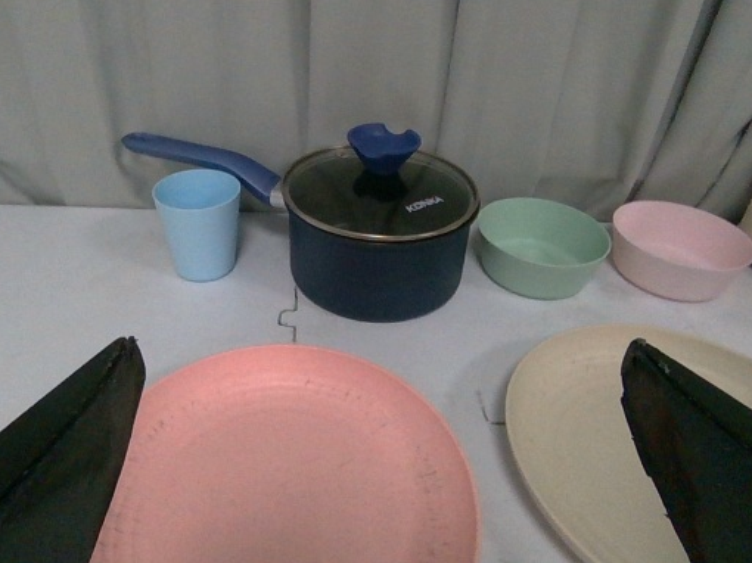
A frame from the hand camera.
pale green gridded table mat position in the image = pale green gridded table mat not found
